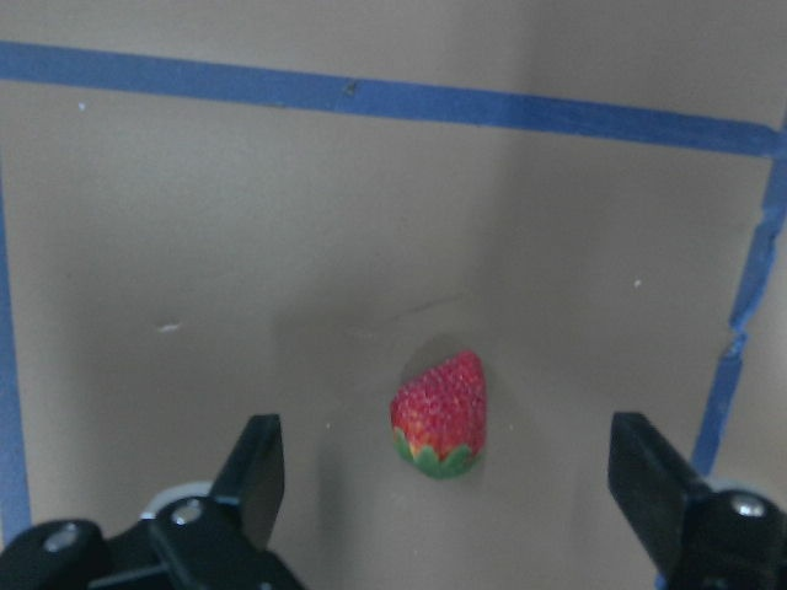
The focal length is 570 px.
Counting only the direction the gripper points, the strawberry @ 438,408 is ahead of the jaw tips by 0.5 in.
